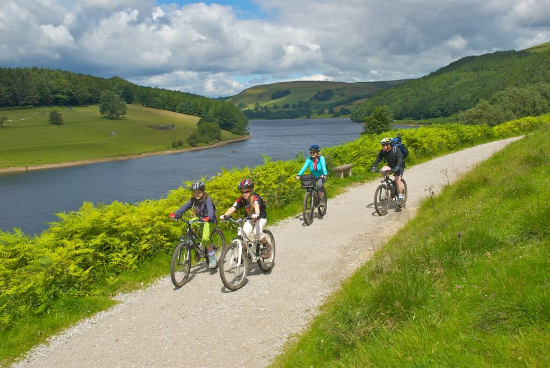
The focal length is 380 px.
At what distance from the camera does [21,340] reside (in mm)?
5773

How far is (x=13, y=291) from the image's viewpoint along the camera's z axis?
6.32 metres

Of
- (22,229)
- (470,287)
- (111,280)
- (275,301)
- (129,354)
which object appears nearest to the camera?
(470,287)

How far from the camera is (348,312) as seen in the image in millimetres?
4637

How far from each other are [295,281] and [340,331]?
284 cm

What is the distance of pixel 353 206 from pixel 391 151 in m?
2.43

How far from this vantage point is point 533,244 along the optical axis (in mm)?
4863

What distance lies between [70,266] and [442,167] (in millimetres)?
17393

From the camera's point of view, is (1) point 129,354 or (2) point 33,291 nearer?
(1) point 129,354

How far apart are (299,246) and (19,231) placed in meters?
5.86

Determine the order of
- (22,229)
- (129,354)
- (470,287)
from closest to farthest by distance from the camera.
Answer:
1. (470,287)
2. (129,354)
3. (22,229)

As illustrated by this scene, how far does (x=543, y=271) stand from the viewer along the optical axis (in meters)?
3.96

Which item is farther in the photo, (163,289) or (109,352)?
(163,289)

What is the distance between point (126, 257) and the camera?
8.18m

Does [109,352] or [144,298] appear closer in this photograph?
[109,352]

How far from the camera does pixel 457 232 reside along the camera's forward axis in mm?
5836

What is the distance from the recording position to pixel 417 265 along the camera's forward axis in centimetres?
538

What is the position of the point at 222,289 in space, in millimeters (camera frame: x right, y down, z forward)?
(-985, 1970, 7109)

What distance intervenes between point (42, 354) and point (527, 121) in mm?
38970

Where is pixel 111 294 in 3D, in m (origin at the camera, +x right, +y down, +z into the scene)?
(-3.18, 2.14, 7.43)

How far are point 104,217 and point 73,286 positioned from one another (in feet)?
5.20

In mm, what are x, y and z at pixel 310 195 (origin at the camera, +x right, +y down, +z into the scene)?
(1047, 347, 11195)

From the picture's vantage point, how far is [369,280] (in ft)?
18.8
